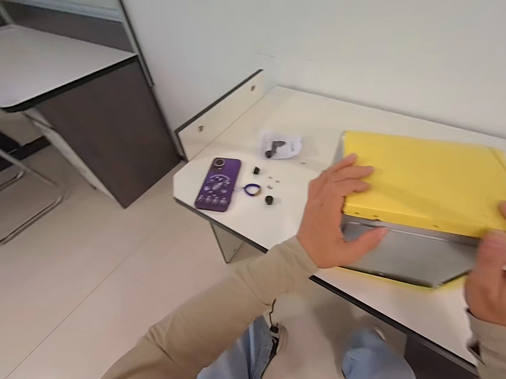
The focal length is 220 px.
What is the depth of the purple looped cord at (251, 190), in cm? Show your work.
Opposite edges: (243, 188), (261, 188)
True size across the line of sight ≈ 4.2 cm
Apparent size = 261 − 243 = 18 px
Distance from the camera = focal length × true size / apparent size = 220 × 4.2 / 18 = 51.3 cm
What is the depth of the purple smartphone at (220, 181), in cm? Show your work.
Opposite edges: (225, 158), (210, 210)
True size across the line of sight ≈ 13.2 cm
Apparent size = √((225 − 210)² + (210 − 158)²) = 54 px
Distance from the camera = focal length × true size / apparent size = 220 × 13.2 / 54 = 53.8 cm
